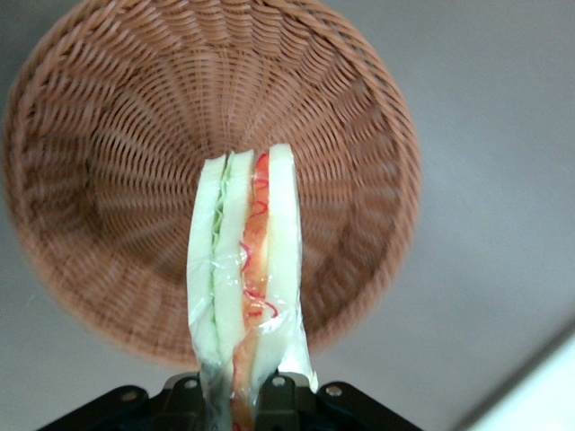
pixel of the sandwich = (247,279)
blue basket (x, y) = not visible
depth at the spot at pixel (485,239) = 33.5 cm
